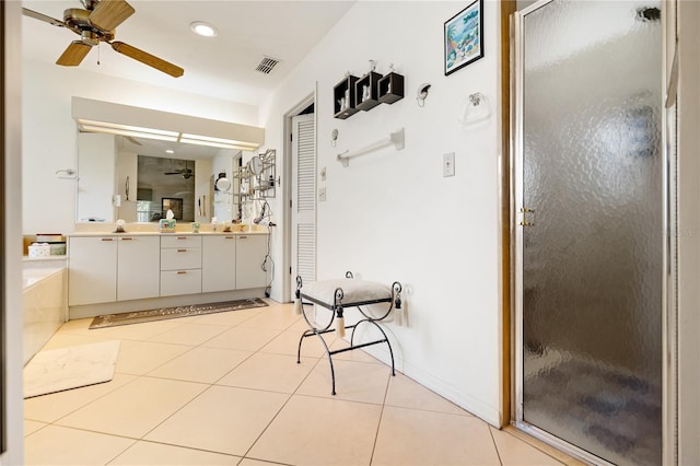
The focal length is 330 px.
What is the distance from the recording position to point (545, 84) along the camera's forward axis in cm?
133

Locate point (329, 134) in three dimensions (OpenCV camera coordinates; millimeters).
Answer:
(-166, -814, 2703)

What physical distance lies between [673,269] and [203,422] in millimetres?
1789

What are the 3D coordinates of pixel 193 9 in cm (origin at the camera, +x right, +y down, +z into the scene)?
(-118, -169, 248)

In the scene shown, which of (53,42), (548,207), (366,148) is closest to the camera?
(548,207)

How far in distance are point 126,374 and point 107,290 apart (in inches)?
62.0

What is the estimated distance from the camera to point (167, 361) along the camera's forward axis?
209 centimetres

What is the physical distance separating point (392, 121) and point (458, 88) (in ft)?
1.70

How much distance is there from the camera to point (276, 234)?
149 inches

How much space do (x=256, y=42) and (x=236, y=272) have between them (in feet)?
7.80

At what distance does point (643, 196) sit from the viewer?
105cm

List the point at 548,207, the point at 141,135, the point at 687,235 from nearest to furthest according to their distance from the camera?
the point at 687,235
the point at 548,207
the point at 141,135

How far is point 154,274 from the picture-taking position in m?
3.32

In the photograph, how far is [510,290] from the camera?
1422 millimetres

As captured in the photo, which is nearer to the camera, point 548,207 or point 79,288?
point 548,207

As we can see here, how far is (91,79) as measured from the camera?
3408 mm

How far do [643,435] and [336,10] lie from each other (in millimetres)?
2936

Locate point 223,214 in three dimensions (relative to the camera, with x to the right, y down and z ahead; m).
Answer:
(-1.61, -0.23, 4.18)

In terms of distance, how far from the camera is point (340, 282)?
196 centimetres

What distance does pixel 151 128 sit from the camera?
3.58 m

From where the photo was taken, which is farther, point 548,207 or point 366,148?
point 366,148

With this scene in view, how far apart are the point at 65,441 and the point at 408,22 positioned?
2574 mm

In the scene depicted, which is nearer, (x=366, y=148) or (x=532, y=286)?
(x=532, y=286)
